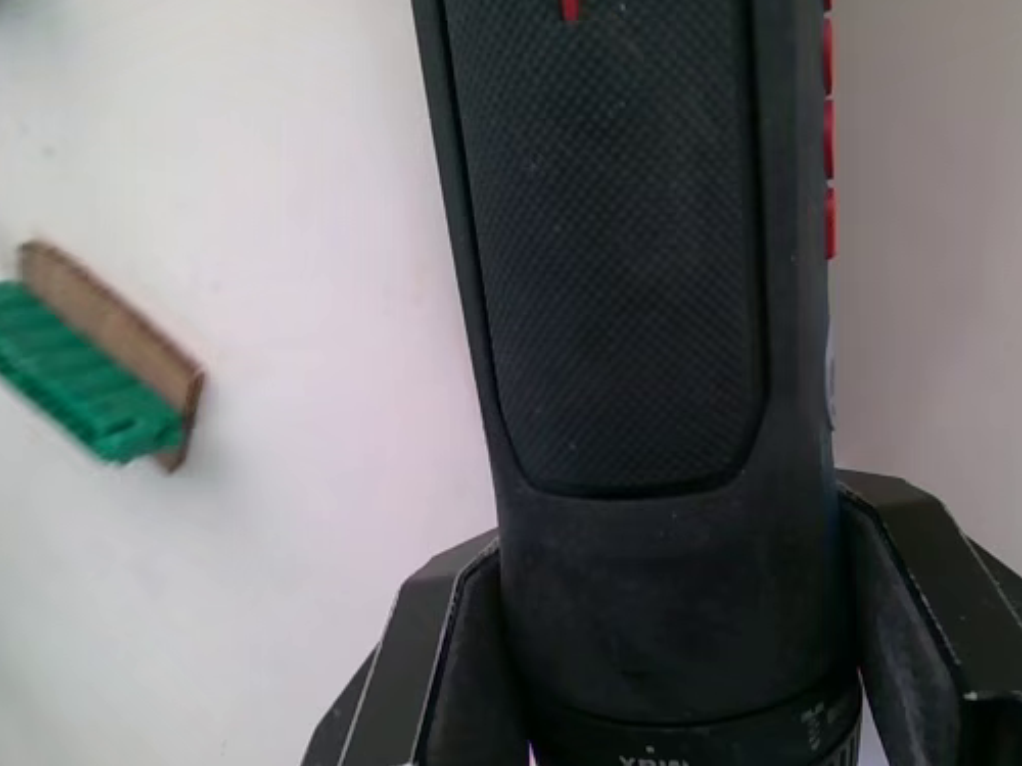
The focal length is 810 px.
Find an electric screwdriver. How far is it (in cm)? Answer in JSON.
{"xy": [632, 131], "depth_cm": 6.1}
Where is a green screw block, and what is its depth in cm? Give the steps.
Position in the image: (60, 370)
Opposite edges: (37, 404), (90, 341)
Apparent size = √((90 − 37)² + (404 − 341)²) = 82 px
Physical size ≈ 1.4 cm
Depth = focal length × physical size / apparent size = 810 × 1.4 / 82 = 13.8 cm
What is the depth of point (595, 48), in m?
0.059
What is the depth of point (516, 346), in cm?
6.9
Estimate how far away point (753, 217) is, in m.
0.063
